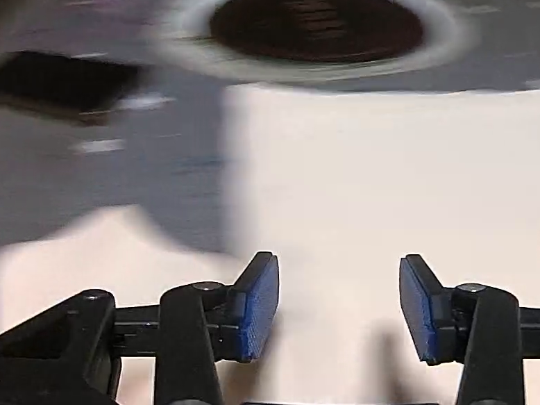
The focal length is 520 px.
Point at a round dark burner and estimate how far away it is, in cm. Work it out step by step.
Position in the image: (335, 26)
Opposite edges: (209, 25), (423, 25)
Size in pixels = 423 − 209 = 214 px
Actual size ≈ 21.6 cm
Depth = focal length × actual size / size in pixels = 520 × 21.6 / 214 = 52.5 cm
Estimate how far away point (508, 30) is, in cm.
50.9
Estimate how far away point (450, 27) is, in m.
0.509
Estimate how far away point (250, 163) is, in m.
0.297
